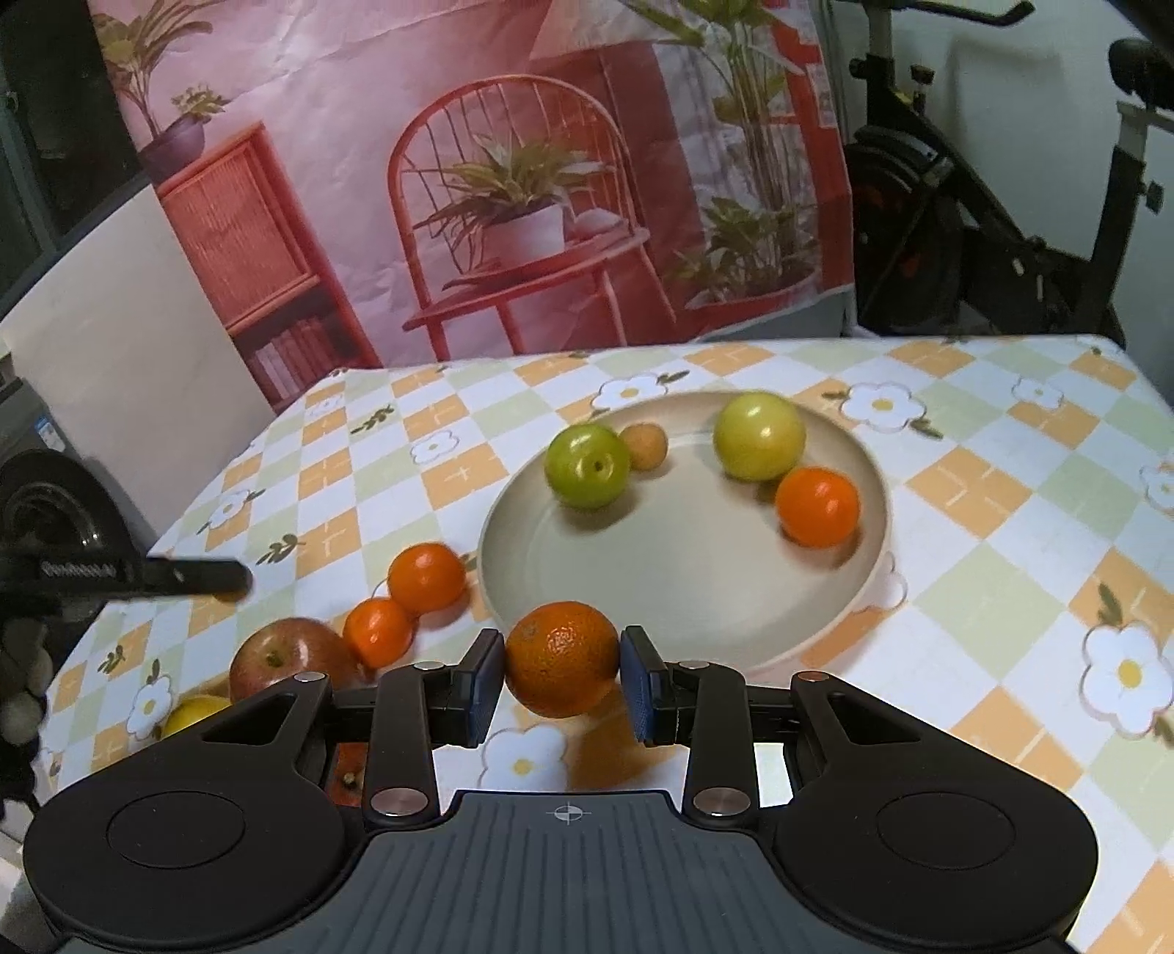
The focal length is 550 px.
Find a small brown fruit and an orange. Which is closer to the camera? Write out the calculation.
Small brown fruit: pixel (644, 447), depth ≈ 29.7 cm
Orange: pixel (562, 657), depth ≈ 13.8 cm
Comparison: 13.8 < 29.7
Closer: orange
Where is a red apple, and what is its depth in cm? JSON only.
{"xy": [283, 655], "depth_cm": 21.4}
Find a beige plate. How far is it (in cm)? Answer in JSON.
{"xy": [683, 580], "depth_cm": 24.5}
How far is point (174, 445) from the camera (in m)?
1.081
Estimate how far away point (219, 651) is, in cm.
31.5
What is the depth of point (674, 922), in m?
0.039
